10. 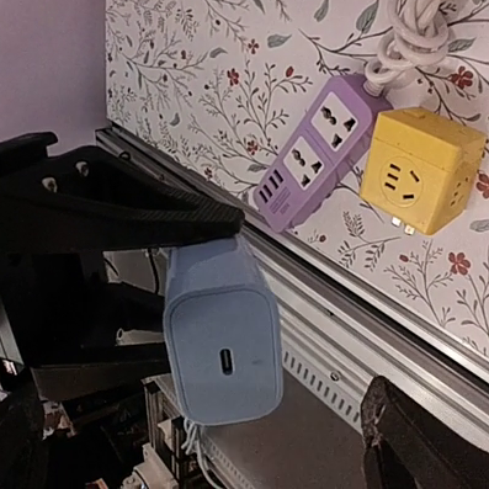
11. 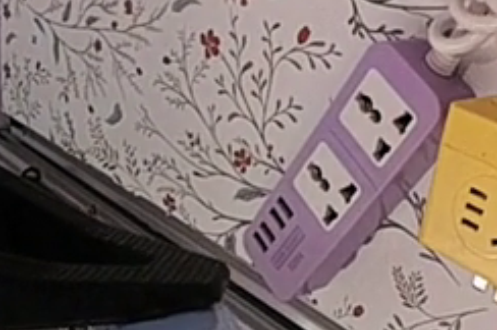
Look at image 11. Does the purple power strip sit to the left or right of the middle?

right

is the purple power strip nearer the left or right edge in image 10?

right

